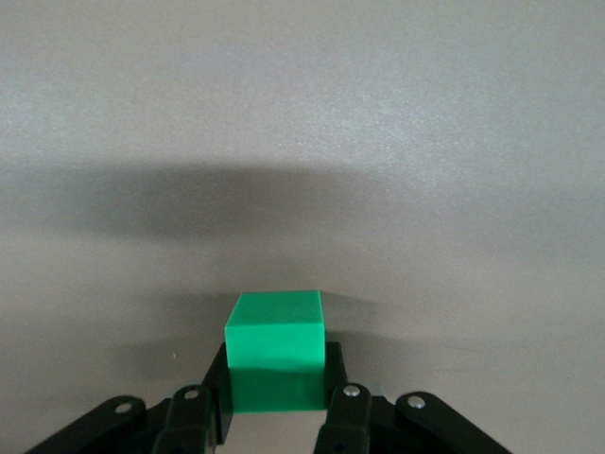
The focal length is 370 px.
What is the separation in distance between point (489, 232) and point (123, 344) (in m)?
0.167

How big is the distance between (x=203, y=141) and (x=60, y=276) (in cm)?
8.7

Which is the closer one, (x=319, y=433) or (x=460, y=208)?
(x=319, y=433)

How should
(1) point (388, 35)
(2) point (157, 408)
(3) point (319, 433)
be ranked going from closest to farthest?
(3) point (319, 433)
(2) point (157, 408)
(1) point (388, 35)

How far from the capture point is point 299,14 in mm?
138

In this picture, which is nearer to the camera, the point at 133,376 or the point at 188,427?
the point at 188,427

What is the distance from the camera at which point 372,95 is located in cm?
14.3

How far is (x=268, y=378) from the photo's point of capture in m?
0.127

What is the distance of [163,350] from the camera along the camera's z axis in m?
0.164

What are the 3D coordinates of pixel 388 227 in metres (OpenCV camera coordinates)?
(0.035, 0.000, 0.152)

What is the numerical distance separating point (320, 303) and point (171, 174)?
0.262ft

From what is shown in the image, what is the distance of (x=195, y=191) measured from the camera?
0.151 meters

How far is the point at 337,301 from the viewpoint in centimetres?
15.8

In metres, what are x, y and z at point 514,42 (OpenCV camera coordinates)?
(0.080, -0.071, 0.138)

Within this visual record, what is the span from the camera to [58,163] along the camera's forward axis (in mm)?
149

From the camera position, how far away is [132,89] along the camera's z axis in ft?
0.471

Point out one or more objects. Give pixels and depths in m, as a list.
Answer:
- green cube (274, 348): 0.125 m

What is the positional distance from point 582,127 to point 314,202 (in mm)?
111
